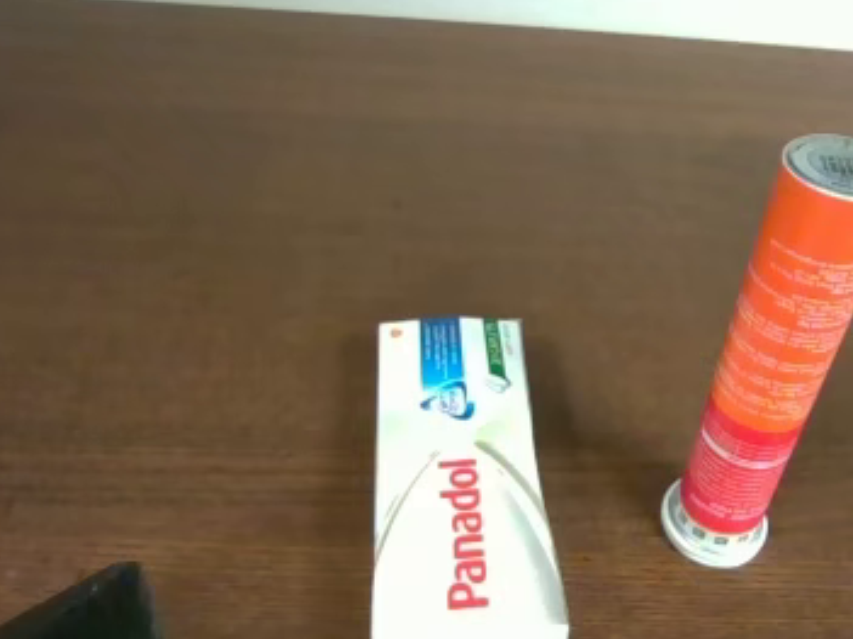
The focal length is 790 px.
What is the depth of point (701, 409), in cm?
30.3
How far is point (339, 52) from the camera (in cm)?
51.1
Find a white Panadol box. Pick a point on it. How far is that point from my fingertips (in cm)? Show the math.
Where the fingertips would meet: pixel (538, 604), depth ≈ 9.5 cm
White Panadol box: pixel (465, 574), depth ≈ 21.0 cm
Forward = object depth - fingertip depth = 21.0 - 9.5 = 11.5 cm
Right of the fingertips ≈ -2.1 cm
Down from the fingertips ≈ 3.3 cm
Total distance = √(forward² + right² + down²) = √(11.5² + (-2.1)² + 3.3²) = 12.1 cm
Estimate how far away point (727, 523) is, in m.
0.240
